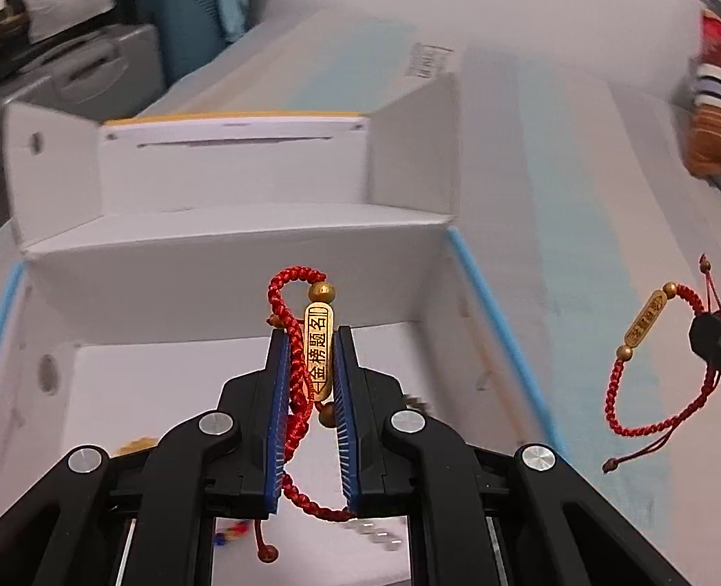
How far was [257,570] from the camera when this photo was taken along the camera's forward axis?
241 millimetres

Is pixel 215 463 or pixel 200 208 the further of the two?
pixel 200 208

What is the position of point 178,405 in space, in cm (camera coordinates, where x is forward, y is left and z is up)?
(31.5, 14.6, -9.5)

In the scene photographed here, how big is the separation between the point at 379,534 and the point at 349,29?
1135 millimetres

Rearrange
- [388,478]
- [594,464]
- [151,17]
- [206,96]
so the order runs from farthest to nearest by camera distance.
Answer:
[151,17], [206,96], [594,464], [388,478]

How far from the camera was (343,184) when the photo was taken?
52.4cm

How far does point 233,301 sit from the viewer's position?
1.085 ft

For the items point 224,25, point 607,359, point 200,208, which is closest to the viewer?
point 607,359

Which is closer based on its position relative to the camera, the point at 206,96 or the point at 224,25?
the point at 206,96

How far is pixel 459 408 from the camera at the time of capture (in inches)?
13.00

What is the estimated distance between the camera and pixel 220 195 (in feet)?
1.597

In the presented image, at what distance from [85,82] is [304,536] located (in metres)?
0.788

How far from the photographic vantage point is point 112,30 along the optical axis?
656 mm

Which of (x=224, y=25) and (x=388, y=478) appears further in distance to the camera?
(x=224, y=25)

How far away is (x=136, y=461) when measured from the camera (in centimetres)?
6.8

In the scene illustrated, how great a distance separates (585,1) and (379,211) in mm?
1114

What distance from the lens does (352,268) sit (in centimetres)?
33.5

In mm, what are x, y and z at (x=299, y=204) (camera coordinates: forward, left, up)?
(514, 75, 109)

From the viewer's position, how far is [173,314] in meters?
0.327

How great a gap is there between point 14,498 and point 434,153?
42.0 cm

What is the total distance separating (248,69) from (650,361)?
33.84 inches

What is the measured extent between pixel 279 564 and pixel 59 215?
1.128 ft

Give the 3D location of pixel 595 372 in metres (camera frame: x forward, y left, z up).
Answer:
(0.384, -0.242, -0.087)
